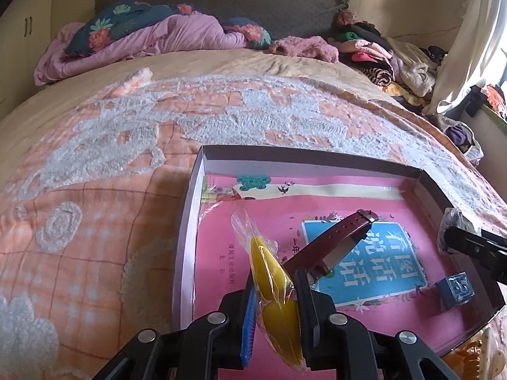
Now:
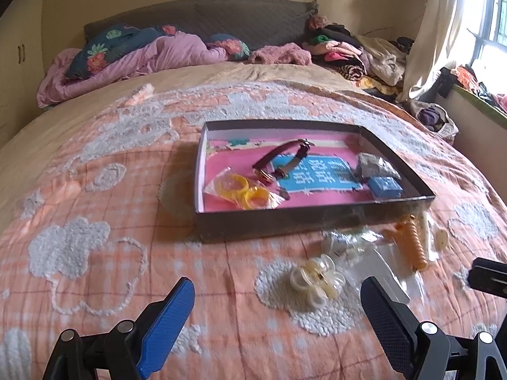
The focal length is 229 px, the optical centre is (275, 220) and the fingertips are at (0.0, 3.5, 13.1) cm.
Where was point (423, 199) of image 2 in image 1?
[495, 315]
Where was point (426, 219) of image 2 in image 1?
[489, 339]
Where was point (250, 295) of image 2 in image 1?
out of view
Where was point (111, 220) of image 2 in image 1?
[58, 323]
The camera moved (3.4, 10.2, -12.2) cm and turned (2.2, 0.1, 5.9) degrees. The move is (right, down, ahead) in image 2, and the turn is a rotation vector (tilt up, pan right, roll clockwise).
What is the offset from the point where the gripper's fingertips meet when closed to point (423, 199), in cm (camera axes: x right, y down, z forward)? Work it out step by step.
In image 1: (495, 315)
Lens distortion: too large to triangulate
Depth ≈ 24.7 cm
Right of the camera ≈ 18.9 cm
Down from the camera ≈ -2.8 cm
From the fingertips = (right, down, depth) - fingertips = (18.9, -2.8, 24.7) - (0.0, 3.5, 13.1) = (18.9, -6.3, 11.6) cm
Between the fingers? no
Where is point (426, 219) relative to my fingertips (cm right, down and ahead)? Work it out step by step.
In image 1: (489, 339)
Lens distortion: too large to triangulate
Depth ≈ 24.3 cm
Right of the camera ≈ 18.9 cm
Down from the camera ≈ -0.2 cm
From the fingertips = (right, down, depth) - fingertips = (18.9, -0.2, 24.3) - (0.0, 3.5, 13.1) = (18.9, -3.7, 11.2) cm
Between the fingers? no
